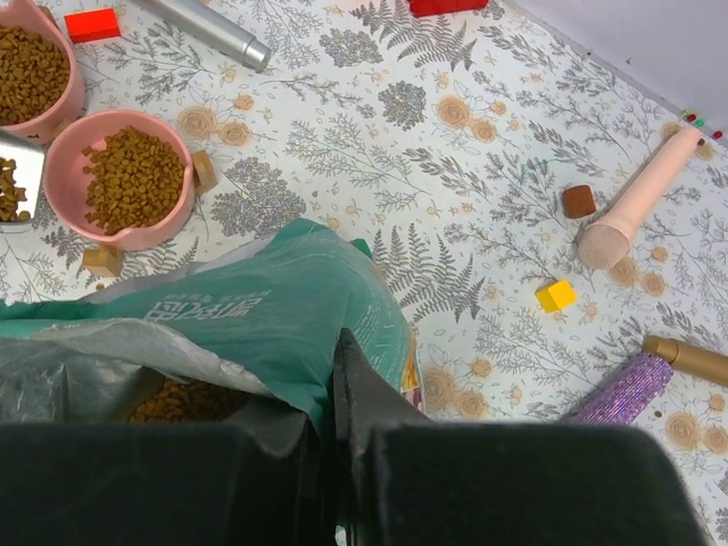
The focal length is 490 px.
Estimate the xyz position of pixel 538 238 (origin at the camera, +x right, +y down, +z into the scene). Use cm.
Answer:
(19.4, -3.9, 56.1)

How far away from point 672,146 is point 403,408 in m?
0.655

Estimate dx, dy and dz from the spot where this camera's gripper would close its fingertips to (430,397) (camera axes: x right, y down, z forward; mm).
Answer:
(75, 104, 342)

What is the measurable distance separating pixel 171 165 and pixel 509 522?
1.580 feet

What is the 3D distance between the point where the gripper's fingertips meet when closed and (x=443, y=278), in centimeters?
38.8

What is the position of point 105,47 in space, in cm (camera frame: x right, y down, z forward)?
(-27.6, -24.1, 50.8)

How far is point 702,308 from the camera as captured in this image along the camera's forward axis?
58.4 centimetres

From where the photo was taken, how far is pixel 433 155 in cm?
55.9

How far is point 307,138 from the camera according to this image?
1.742ft

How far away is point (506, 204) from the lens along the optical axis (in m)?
0.563

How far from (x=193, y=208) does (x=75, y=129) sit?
0.410 feet

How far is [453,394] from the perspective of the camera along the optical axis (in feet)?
1.631

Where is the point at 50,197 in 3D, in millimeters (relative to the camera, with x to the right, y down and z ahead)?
(-271, -66, 408)

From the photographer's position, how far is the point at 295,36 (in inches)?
22.00

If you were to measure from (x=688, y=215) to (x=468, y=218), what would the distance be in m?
0.285

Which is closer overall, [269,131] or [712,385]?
[269,131]

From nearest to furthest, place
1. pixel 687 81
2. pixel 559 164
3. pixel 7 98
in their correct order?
pixel 7 98 < pixel 559 164 < pixel 687 81

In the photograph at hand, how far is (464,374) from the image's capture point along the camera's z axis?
1.656 feet

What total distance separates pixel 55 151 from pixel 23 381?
0.355m

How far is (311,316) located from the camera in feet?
0.437

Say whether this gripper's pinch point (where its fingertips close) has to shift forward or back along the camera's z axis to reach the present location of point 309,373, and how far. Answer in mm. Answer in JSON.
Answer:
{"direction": "back", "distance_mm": 48}

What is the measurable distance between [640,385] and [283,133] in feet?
1.475

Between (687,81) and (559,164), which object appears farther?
(687,81)

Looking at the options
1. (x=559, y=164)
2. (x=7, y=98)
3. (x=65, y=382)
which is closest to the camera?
(x=65, y=382)

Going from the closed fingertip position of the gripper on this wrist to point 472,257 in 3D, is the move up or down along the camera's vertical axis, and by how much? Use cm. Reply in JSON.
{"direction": "up", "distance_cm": 3.6}

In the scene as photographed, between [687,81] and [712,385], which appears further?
[687,81]

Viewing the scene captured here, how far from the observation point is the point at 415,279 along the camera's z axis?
0.518 meters
